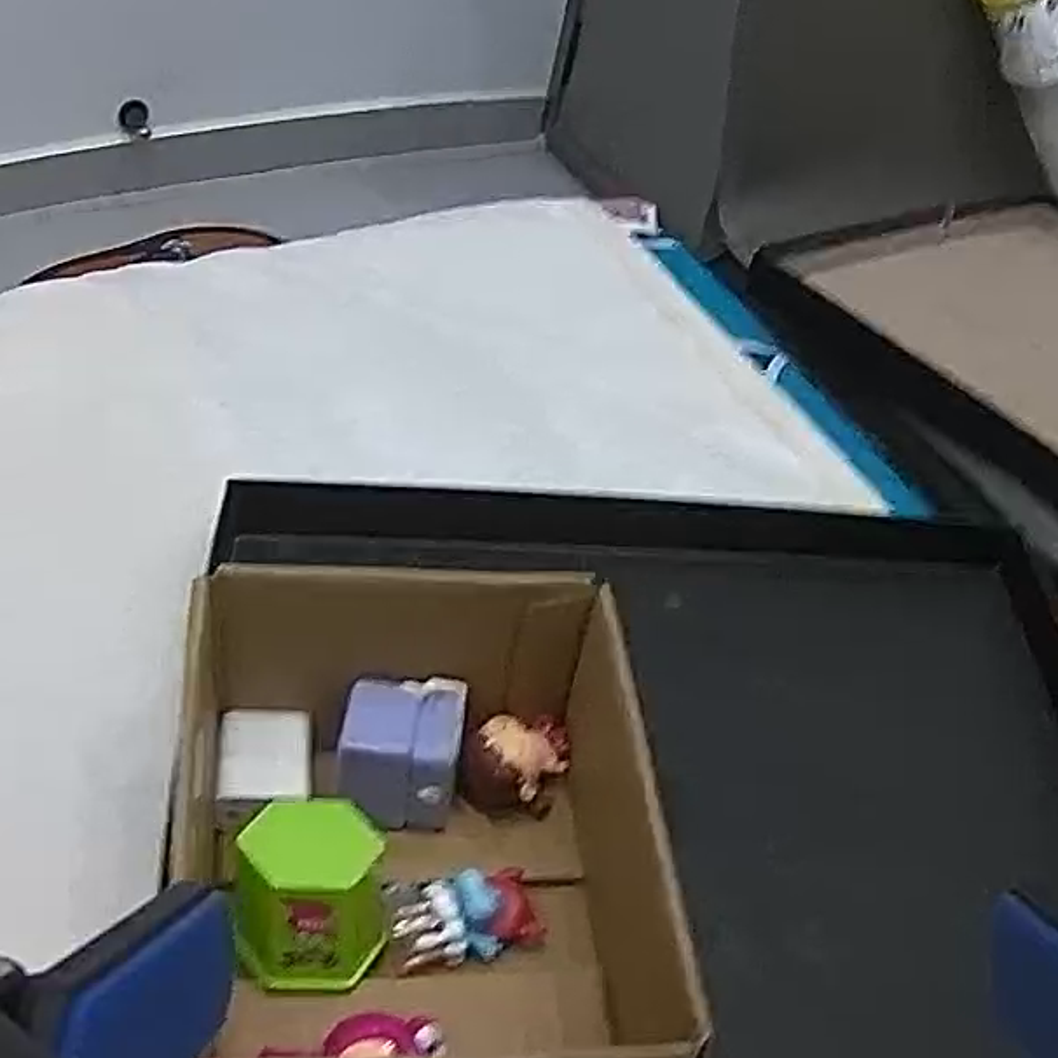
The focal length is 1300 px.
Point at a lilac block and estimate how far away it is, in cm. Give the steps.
Pixel: (400, 749)
Opposite edges: (392, 830), (404, 680)
Apparent size = sqrt((404 - 392)^2 + (830 - 680)^2) = 150 px
True size ≈ 5.8 cm
Depth = focal length * true size / apparent size = 1300 * 5.8 / 150 = 50.3 cm
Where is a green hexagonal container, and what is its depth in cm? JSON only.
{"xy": [309, 889], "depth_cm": 41.5}
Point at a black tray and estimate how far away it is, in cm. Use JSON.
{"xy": [859, 807], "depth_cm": 56.7}
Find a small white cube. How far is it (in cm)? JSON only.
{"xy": [266, 763], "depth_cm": 48.9}
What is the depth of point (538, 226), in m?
0.852
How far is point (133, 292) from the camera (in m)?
0.729
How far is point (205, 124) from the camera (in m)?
1.653
